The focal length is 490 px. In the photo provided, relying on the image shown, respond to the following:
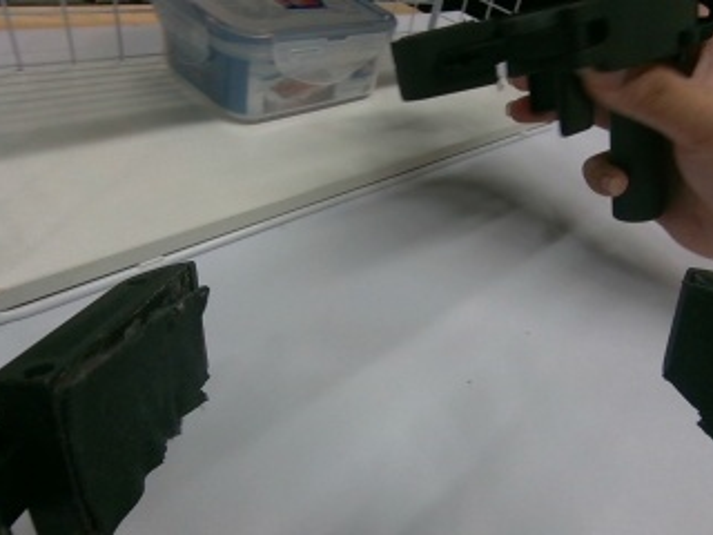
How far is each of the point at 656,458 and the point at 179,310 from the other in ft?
0.606

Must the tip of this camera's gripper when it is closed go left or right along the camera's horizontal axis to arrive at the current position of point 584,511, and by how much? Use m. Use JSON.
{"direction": "right", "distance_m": 0.059}

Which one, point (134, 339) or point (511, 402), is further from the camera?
point (511, 402)

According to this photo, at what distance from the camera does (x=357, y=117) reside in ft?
1.007

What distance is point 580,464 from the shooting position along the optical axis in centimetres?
16.9

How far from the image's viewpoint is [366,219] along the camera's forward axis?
0.253 m

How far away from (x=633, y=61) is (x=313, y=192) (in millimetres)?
148

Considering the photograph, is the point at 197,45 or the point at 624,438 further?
the point at 197,45

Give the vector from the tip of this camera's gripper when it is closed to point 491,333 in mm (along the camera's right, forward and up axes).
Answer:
(42, 97, -21)

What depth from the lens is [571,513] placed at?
15.6 centimetres

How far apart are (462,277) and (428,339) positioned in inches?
1.84

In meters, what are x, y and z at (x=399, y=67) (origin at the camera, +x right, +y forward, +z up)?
(0.017, 0.183, 0.076)

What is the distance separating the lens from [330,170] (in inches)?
10.08

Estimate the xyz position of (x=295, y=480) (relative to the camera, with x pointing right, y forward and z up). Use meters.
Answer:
(-0.019, 0.150, -0.065)

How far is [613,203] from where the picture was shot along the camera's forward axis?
241 mm

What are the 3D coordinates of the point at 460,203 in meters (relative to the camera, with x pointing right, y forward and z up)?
(0.061, 0.280, 0.037)

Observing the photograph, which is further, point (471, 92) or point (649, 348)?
point (471, 92)

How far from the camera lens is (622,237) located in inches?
11.36

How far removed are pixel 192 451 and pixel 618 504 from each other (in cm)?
14.3

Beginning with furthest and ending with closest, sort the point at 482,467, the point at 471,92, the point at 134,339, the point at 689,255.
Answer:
the point at 471,92, the point at 689,255, the point at 482,467, the point at 134,339

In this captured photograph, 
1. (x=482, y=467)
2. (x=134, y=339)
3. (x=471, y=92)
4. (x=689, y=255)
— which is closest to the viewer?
(x=134, y=339)

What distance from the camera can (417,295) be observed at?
8.60 inches

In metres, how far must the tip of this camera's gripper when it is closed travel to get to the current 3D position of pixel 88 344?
0.071

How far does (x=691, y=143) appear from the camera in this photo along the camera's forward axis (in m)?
0.193

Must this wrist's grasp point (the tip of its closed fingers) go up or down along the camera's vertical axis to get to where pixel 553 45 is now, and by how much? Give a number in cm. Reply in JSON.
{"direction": "up", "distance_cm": 8.5}

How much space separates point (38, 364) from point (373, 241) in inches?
7.37
